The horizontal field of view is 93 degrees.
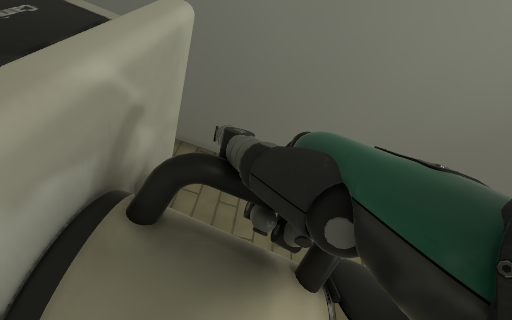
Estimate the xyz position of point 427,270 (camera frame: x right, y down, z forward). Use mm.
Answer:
(43, 28, 61)

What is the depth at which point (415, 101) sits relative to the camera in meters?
0.776

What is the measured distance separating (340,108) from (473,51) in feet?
1.207

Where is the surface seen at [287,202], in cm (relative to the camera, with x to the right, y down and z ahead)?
(1.4, 1.9, 10.6)

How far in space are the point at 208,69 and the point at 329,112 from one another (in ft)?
1.409

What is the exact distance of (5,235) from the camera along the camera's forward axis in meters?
0.105

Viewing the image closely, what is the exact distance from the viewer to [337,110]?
82.8 centimetres

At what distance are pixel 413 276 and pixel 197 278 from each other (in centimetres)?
13.3

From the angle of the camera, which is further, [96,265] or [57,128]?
[96,265]

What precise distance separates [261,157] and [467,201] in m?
0.084

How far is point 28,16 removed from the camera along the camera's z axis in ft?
0.671

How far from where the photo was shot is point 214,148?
100.6cm

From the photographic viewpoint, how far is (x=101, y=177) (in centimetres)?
17.7

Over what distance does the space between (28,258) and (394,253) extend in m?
0.169

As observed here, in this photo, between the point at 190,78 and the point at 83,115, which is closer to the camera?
the point at 83,115

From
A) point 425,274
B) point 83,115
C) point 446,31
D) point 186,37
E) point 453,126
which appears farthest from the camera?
point 453,126

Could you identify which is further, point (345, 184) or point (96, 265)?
point (96, 265)

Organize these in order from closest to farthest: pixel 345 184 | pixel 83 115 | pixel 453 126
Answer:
1. pixel 345 184
2. pixel 83 115
3. pixel 453 126

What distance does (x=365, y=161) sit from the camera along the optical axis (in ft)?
0.310

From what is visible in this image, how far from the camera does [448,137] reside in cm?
84.7

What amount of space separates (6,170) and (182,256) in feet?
0.344

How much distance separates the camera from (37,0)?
22.7 centimetres

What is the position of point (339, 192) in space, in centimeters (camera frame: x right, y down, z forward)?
(3.2, 1.3, 9.3)
